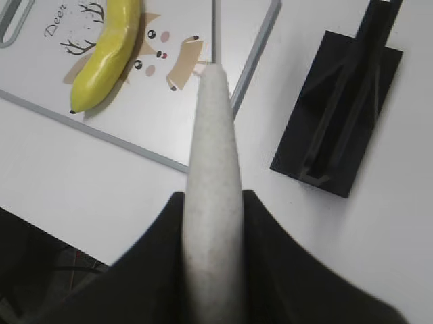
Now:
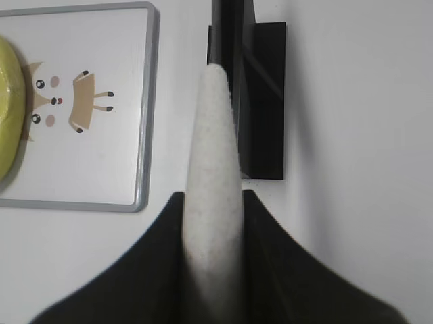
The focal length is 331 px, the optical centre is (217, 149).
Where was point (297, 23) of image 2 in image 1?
[415, 56]
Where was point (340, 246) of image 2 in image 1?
[382, 279]
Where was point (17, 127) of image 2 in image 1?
[121, 67]
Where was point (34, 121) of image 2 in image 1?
[136, 66]
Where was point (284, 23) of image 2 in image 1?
[401, 52]
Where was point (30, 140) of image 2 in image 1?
[127, 82]
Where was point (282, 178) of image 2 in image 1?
[347, 196]
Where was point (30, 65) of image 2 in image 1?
[148, 13]
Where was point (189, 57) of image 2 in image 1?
[296, 54]
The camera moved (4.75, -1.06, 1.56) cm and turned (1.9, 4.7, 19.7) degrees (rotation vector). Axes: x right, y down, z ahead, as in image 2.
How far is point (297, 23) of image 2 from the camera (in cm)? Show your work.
Same point in image 1: (415, 56)
Lens distortion: small
Corrected for the turn = (415, 56) rotated by (-1.9, -4.7, -19.7) degrees = (340, 17)
Parallax in x = 340 - 297 = 43 px
Pixels from centre = 340 - 217 = 123 px
Depth = (focal length × move right - pixels from centre × move ahead) / parallax = (331 × 4.75 - 123 × 1.56) / 43 = (1572.25 - 191.88) / 43 = 1380.37 / 43 = 32.1 cm
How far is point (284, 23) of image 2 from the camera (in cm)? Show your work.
Same point in image 1: (401, 52)
Lens distortion: small
Corrected for the turn = (401, 52) rotated by (-1.9, -4.7, -19.7) degrees = (327, 18)
Parallax in x = 327 - 284 = 43 px
Pixels from centre = 327 - 217 = 110 px
Depth = (focal length × move right - pixels from centre × move ahead) / parallax = (331 × 4.75 - 110 × 1.56) / 43 = (1572.25 - 171.6) / 43 = 1400.65 / 43 = 32.6 cm
